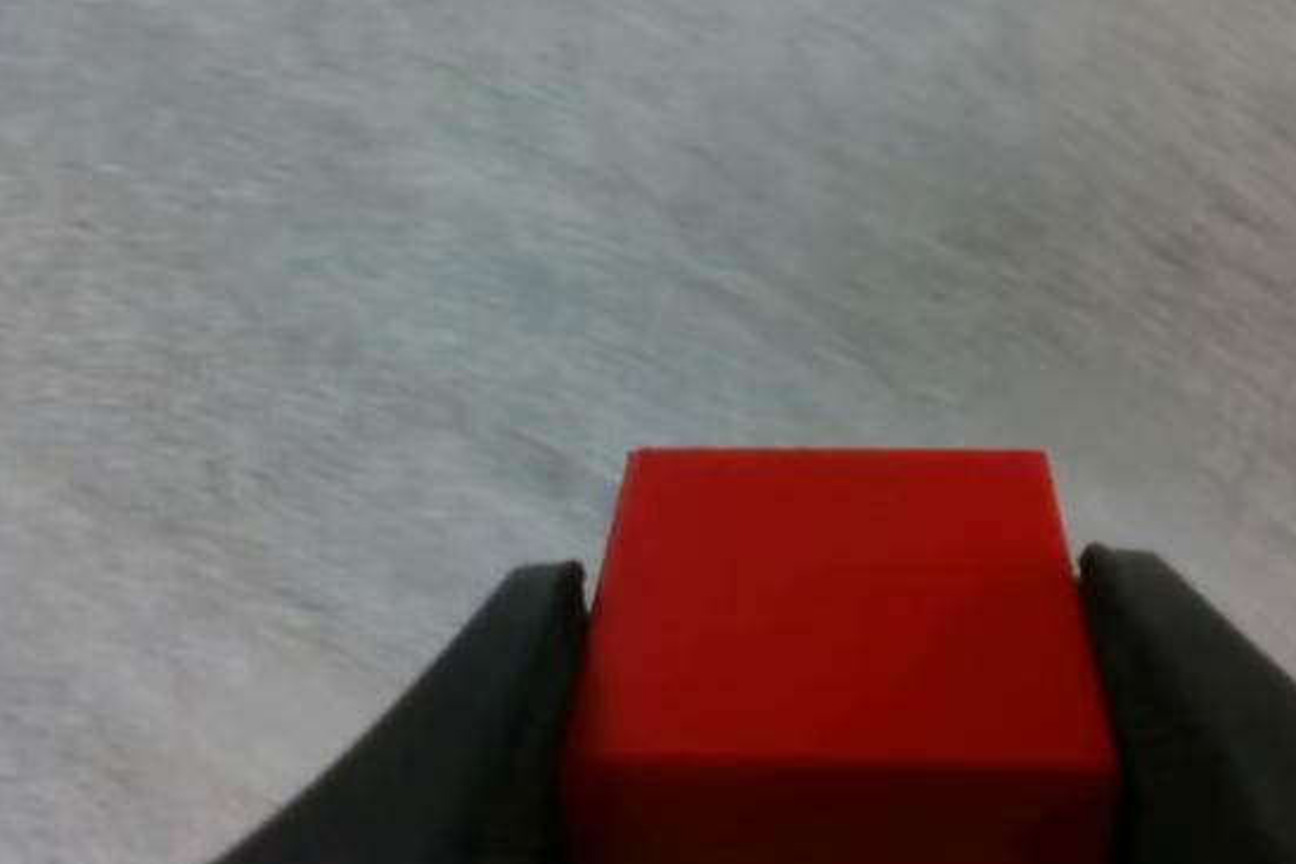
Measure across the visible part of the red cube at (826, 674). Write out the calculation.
Physical size ≈ 3.9 cm
Endpoints: (584, 674), (1095, 674)
Apparent size = 1095 - 584 = 511 px
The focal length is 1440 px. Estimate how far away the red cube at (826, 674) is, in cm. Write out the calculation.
Depth = focal length * physical size / apparent size = 1440 * 3.9 / 511 = 11.0 cm
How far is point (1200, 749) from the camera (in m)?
0.09
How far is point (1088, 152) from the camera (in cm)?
31.3
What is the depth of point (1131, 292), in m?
0.31
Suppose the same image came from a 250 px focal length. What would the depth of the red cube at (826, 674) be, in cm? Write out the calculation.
Depth = focal length * physical size / apparent size = 250 * 3.9 / 511 = 1.9 cm
